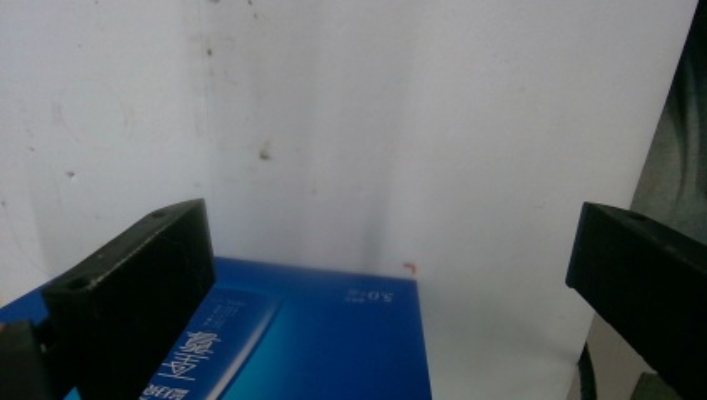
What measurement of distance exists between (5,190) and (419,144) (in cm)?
32.4

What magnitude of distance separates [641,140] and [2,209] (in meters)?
0.48

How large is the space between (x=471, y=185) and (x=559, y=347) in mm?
158

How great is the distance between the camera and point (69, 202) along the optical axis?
28.3 cm

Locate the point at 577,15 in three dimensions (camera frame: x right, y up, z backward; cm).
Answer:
(13.3, 11.0, -21.4)

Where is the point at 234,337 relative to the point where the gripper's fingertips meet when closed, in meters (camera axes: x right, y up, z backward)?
(-0.077, -0.070, -0.089)

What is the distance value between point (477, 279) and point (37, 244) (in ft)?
1.18

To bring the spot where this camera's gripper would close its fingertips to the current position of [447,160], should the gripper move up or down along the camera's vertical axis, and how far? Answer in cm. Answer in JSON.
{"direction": "up", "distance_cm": 3.5}

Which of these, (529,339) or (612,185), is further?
(529,339)

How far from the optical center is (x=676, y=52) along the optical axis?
216 millimetres

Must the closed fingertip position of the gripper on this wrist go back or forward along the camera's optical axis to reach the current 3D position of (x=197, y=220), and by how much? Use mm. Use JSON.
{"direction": "back", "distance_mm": 29}

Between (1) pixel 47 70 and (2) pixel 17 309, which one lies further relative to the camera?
(1) pixel 47 70

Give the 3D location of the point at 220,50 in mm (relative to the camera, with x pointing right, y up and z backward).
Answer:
(-88, 98, -237)

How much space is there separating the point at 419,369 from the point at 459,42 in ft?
0.63

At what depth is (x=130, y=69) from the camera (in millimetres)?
245

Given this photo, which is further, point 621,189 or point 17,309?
point 621,189

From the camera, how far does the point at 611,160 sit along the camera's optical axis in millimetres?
239

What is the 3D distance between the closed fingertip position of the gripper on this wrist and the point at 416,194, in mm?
148

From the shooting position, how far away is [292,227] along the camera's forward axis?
0.27m

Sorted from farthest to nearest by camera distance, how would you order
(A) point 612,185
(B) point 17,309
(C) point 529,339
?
(C) point 529,339, (A) point 612,185, (B) point 17,309

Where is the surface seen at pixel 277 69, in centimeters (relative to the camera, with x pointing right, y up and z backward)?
(-5.0, 8.6, -23.8)

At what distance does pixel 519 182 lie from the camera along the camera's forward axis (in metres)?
0.25

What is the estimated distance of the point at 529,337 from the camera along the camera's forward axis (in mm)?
289

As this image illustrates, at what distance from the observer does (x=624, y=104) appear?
0.23 metres

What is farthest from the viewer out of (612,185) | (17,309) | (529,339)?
(529,339)

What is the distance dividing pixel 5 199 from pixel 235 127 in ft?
0.67

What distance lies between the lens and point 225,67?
24.0cm
